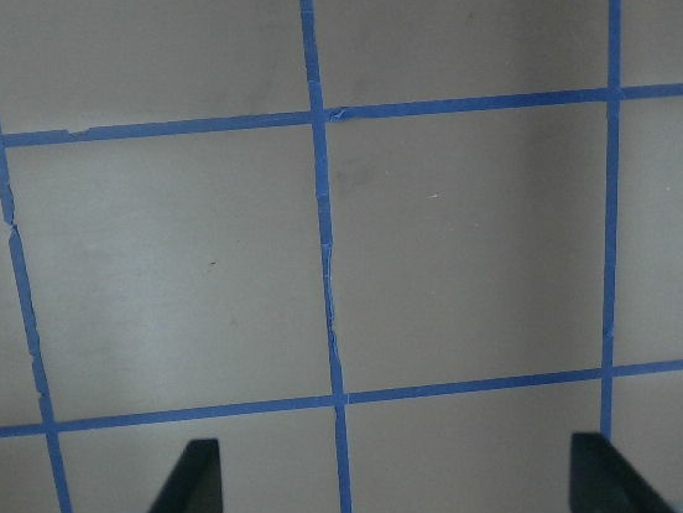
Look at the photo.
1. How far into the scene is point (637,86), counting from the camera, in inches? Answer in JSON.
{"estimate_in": 17.8}
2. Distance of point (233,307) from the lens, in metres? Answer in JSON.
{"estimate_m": 0.474}
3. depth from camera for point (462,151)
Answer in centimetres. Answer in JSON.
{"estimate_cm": 45.5}
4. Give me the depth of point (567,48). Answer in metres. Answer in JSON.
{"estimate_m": 0.441}
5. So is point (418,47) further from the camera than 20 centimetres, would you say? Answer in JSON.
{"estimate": true}
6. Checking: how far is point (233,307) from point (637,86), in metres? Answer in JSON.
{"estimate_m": 0.371}
